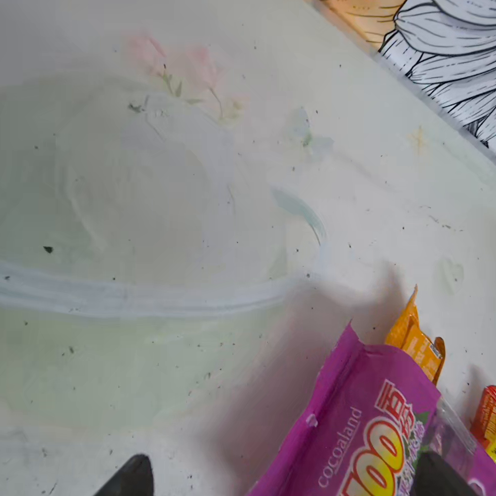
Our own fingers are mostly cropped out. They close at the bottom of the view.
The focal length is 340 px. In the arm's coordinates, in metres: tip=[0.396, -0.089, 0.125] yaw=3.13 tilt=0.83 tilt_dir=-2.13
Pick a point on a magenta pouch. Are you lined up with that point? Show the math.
Magenta pouch: at (344, 461)
Where the gripper would land if it went straight down: (189, 420)
Error right in the image ~ 0.062 m
Error up in the image ~ -0.016 m
Image right, in the arm's axes = (cos(yaw), sin(yaw)) = (cos(3.13), sin(3.13)) = (-1.000, 0.012)
Image up, in the arm's axes = (-sin(yaw), cos(yaw)) = (-0.012, -1.000)
Move = error right * image right + error up * image up = 0.062 * (-1.000, 0.012) + (-0.016) * (-0.012, -1.000) = (-0.062, 0.017) m
Target = tip + move = (0.396, -0.089) + (-0.062, 0.017) = (0.334, -0.072) m
Distance to move = sqrt((-0.062)**2 + 0.017**2) = 0.064 m
Lined up (within 0.02 m)? 0.064 >= 0.02, so no
